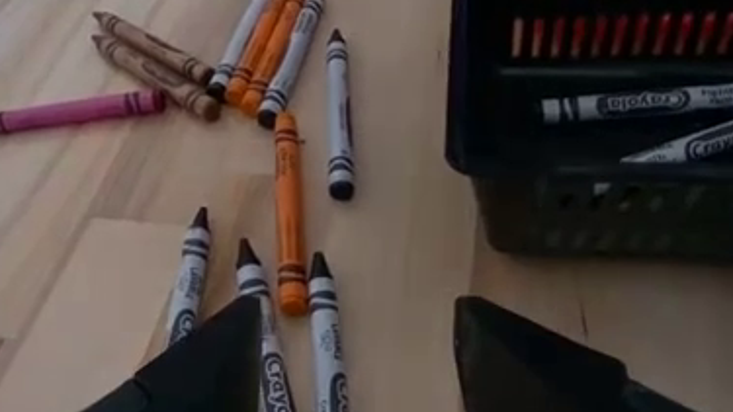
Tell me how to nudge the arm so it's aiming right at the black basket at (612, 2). Right 93 millimeters, up 52 millimeters.
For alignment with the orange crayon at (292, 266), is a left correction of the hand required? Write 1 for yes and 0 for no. 1
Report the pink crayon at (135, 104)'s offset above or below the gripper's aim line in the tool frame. Up 12 millimeters.
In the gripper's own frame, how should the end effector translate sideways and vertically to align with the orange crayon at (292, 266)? Left 16 millimeters, down 25 millimeters.
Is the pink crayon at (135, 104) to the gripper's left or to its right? Left.
